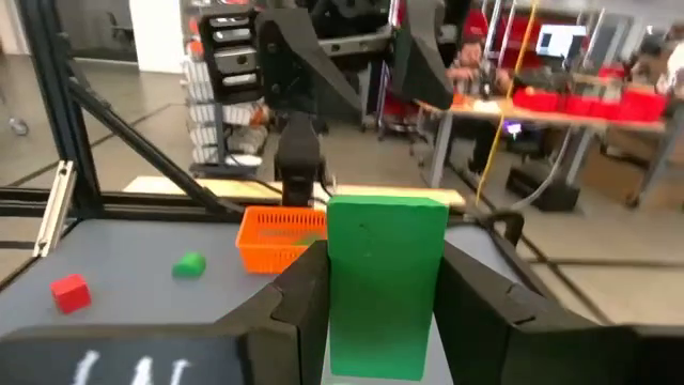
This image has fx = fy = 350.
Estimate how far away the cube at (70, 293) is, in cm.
42.4
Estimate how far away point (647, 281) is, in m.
2.006
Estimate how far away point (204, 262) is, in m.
0.507
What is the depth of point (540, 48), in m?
3.758
